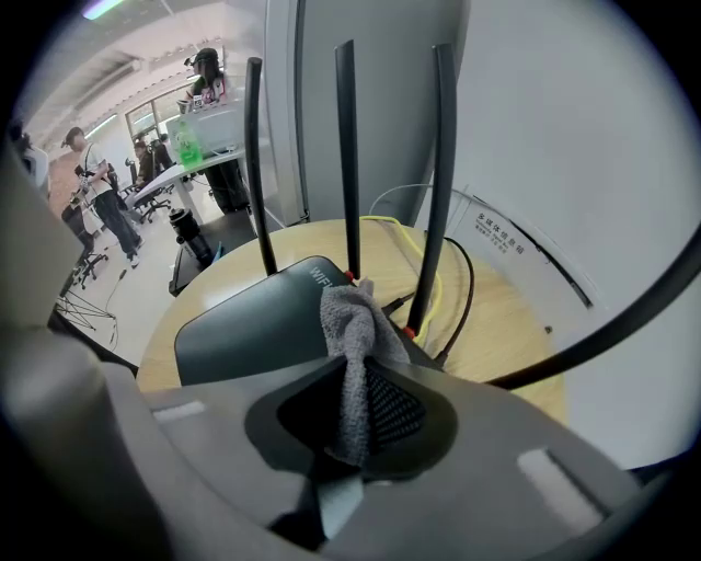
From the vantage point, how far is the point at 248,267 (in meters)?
0.208

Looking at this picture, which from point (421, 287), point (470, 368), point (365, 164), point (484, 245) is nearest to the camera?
point (421, 287)

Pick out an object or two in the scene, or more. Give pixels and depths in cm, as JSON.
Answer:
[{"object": "grey cloth", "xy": [351, 334], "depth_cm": 10.4}]

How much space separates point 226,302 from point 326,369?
10.9cm

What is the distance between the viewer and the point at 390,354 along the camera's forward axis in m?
0.108

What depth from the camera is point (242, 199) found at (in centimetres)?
143.8

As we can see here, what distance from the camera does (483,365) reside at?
0.141 metres

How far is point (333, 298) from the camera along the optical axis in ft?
0.384

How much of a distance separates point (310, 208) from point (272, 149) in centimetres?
15.1

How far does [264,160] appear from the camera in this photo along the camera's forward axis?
24.9cm

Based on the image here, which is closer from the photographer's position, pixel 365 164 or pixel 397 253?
pixel 397 253

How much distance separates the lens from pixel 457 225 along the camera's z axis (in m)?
0.301

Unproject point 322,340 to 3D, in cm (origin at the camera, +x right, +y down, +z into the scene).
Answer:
(-2.1, 4.4, 11.4)

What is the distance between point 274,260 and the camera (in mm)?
157

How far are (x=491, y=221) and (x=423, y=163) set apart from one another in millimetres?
386

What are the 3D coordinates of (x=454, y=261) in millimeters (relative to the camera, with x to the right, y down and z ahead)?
(167, -29, 244)

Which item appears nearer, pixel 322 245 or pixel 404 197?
pixel 322 245

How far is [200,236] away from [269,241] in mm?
612
